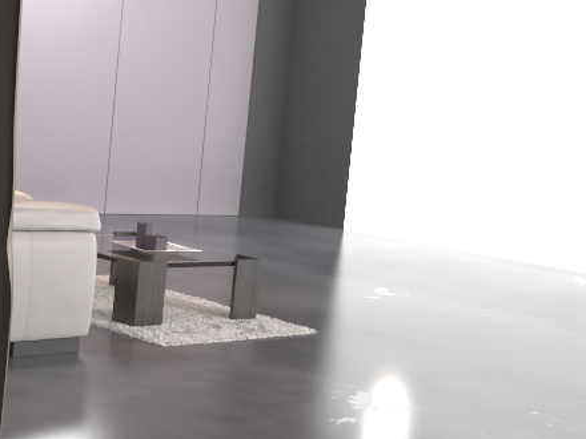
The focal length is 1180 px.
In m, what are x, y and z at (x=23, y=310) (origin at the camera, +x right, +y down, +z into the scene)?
(-0.94, 0.32, 4.07)

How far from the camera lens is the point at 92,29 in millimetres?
9199

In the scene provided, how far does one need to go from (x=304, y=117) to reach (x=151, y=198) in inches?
67.7

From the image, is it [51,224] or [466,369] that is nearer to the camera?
[51,224]

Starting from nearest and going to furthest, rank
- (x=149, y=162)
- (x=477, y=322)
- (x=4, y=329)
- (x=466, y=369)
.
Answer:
(x=4, y=329)
(x=466, y=369)
(x=477, y=322)
(x=149, y=162)

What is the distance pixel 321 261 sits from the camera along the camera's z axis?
25.6 ft

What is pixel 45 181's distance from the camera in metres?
9.08

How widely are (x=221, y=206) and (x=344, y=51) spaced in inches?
68.8

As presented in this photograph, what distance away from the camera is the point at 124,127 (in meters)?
9.55

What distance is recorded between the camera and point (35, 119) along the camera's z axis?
8933 millimetres

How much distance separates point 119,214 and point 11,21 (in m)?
7.98

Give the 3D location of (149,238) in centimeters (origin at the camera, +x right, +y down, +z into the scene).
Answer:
(-64, 8, 521)

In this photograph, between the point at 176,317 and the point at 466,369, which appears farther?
the point at 176,317

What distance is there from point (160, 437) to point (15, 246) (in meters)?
1.04

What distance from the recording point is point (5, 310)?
1.73 metres

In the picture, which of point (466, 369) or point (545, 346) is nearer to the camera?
point (466, 369)

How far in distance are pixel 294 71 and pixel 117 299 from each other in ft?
20.3

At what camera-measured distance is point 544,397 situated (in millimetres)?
4359

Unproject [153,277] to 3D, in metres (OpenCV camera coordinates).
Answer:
(-0.58, 0.24, 4.86)

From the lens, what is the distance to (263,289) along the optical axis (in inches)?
248

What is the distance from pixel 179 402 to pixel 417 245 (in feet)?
19.6

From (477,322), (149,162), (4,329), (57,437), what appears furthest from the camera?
(149,162)

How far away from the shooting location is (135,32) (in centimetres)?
950
